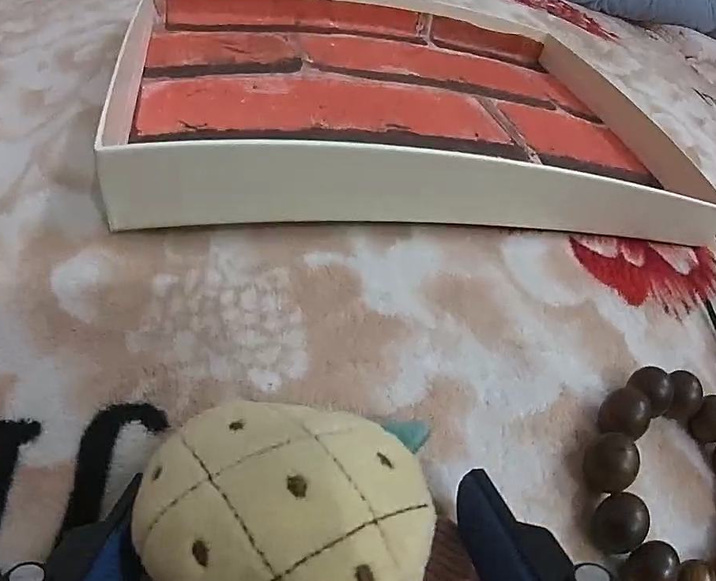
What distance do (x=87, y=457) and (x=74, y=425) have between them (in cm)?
1.1

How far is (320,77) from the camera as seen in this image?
257 mm

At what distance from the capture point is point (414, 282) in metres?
0.175

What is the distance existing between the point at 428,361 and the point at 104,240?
0.389 ft

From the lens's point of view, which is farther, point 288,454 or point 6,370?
point 6,370

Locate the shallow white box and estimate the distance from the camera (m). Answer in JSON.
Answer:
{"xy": [386, 200], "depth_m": 0.175}

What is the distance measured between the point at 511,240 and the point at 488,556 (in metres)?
0.145

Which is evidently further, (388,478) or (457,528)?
(457,528)

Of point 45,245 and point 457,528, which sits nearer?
point 457,528

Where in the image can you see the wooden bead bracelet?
[680,476]

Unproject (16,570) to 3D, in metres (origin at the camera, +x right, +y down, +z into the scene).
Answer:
(-0.059, 0.048, 0.059)

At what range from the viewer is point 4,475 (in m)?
0.097

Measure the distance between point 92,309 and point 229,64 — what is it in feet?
0.578

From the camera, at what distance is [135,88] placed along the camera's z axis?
0.676ft

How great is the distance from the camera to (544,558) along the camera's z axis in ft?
0.248

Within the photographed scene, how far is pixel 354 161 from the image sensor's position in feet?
0.514

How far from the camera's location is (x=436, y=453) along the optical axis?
0.133m

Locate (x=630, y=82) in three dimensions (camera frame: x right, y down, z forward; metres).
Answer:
(0.302, -0.237, 0.444)

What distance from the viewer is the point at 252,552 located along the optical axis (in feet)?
0.224

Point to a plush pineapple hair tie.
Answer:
(284, 525)
